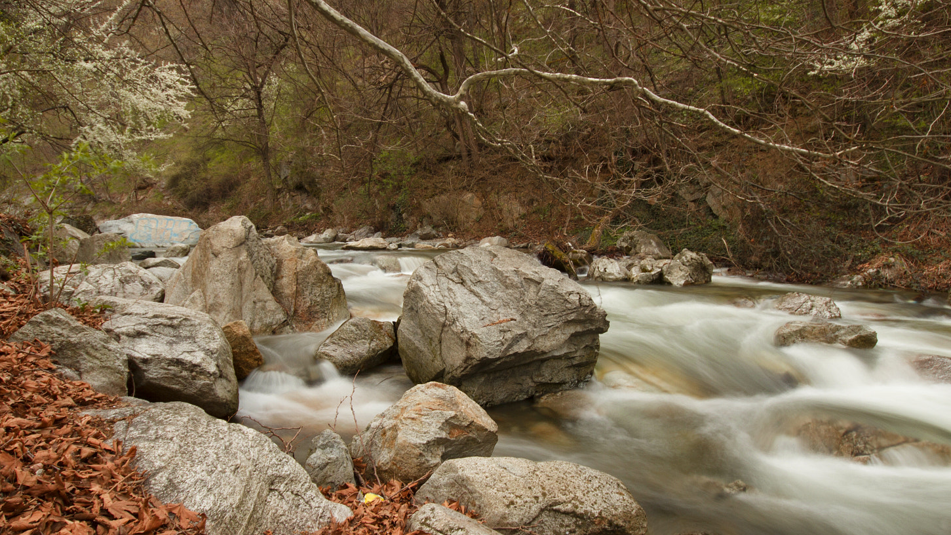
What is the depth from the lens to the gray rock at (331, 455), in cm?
352.9
